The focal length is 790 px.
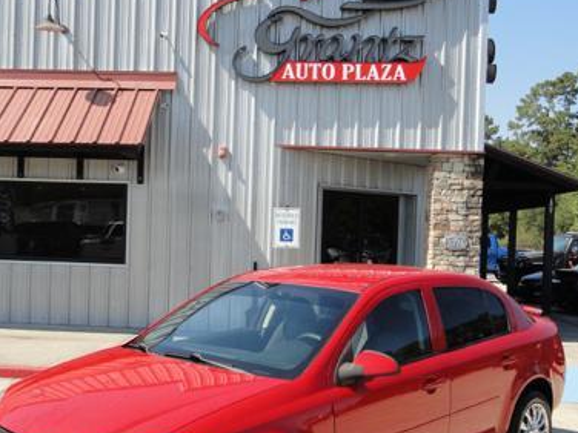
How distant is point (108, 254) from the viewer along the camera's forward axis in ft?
42.4

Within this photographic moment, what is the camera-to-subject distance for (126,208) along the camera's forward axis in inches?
510

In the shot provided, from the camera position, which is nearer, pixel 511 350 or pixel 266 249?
pixel 511 350

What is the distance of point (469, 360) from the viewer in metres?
5.13

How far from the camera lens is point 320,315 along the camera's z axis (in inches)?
182

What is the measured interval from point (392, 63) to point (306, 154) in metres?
2.01

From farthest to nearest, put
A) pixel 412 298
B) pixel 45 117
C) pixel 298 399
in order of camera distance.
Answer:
pixel 45 117 → pixel 412 298 → pixel 298 399

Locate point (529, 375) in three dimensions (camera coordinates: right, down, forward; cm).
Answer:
(171, 113, 571)

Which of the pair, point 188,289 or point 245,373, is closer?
point 245,373

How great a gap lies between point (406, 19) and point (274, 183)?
345 cm

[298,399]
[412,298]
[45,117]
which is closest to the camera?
[298,399]

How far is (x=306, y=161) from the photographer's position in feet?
43.7

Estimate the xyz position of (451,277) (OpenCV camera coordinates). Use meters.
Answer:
(1.10, 0.41, 5.44)

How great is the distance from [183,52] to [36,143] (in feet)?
9.80

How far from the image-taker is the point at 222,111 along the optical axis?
13.2m

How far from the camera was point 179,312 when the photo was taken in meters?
5.38

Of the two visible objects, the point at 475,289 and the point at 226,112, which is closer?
the point at 475,289

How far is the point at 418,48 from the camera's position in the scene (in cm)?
1321

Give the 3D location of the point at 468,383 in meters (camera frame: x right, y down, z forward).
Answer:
(1.13, 1.06, 5.08)

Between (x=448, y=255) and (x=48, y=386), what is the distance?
9.86 meters

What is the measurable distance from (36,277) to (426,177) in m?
6.87

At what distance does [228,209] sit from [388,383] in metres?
8.73

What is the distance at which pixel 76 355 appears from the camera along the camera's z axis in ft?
32.7
